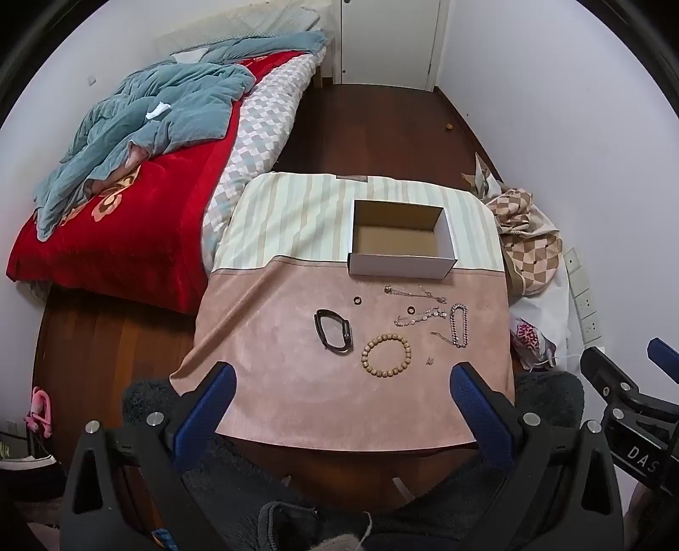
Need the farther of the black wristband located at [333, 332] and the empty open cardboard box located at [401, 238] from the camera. the empty open cardboard box
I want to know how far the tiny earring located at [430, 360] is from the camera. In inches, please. 15.2 inches
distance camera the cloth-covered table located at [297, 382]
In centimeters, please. 37.5 centimeters
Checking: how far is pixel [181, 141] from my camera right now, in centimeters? 56.8 centimeters
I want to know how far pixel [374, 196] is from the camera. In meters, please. 0.534 meters
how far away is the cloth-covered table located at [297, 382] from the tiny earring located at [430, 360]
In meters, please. 0.209 meters
